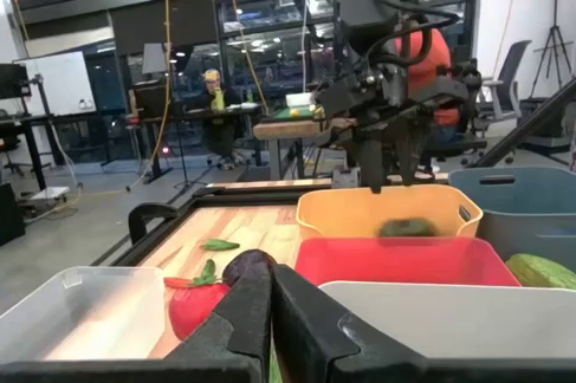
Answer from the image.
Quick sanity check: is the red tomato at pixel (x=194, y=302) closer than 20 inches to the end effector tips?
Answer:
Yes
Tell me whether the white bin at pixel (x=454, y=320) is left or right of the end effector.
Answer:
Right
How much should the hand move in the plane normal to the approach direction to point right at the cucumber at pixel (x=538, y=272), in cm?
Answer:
Right 28.0 centimetres and down 11.7 centimetres
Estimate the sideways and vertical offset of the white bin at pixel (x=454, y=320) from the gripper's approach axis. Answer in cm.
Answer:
Right 15.9 centimetres and down 11.9 centimetres
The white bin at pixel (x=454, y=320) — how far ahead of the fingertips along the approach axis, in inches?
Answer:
5.9 inches
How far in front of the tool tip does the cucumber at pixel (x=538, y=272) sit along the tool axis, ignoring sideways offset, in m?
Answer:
0.226 metres
